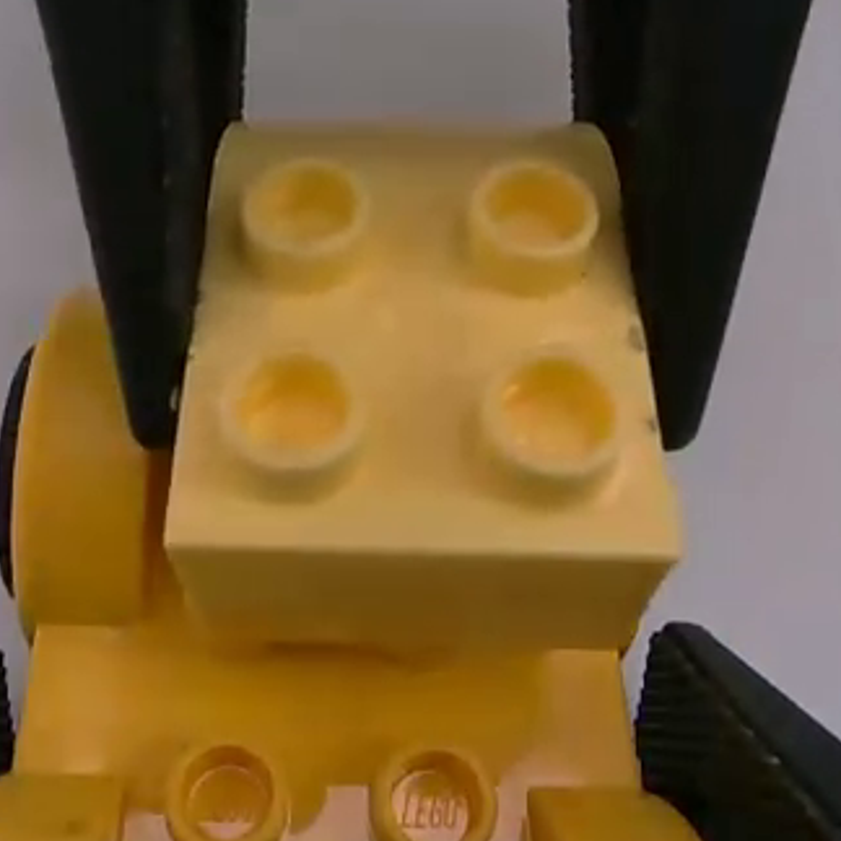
[INFO] sideways alignment to the yellow block @ <421, 354>: 0.7 cm right
[INFO] the yellow block @ <421, 354> depth estimate: 7.4 cm
